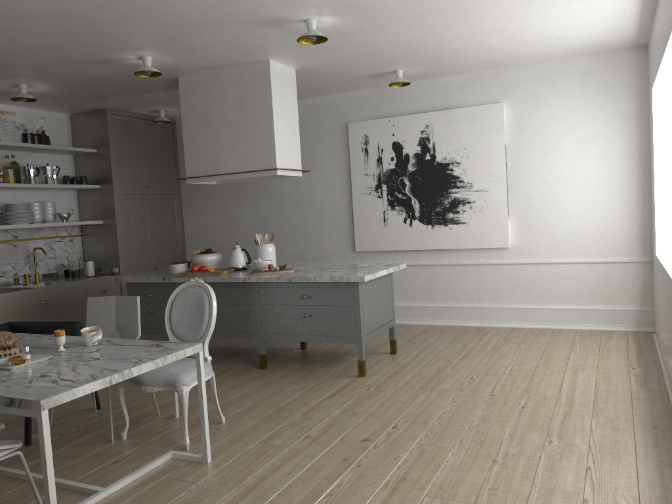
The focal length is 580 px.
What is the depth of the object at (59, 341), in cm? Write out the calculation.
Opposite edges: (58, 329), (61, 351)
Actual span ≈ 10.5 cm
Apparent span = √((61 − 58)² + (351 − 329)²) = 22 px
Depth = focal length × actual span / apparent span = 580 × 10.5 / 22 = 276.8 cm
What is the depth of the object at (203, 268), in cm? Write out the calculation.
Opposite edges: (190, 269), (213, 268)
Actual span ≈ 19.1 cm
Apparent span = √((213 − 190)² + (269 − 268)²) = 23 px
Depth = focal length × actual span / apparent span = 580 × 19.1 / 23 = 481.7 cm
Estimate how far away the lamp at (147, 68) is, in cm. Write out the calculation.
Opposite edges: (133, 73), (161, 73)
Actual span ≈ 20.6 cm
Apparent span = 161 − 133 = 28 px
Depth = focal length × actual span / apparent span = 580 × 20.6 / 28 = 426.7 cm
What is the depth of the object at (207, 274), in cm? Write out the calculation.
Opposite edges: (173, 274), (234, 271)
Actual span ≈ 49.2 cm
Apparent span = √((234 − 173)² + (274 − 271)²) = 61 px
Depth = focal length × actual span / apparent span = 580 × 49.2 / 61 = 467.8 cm
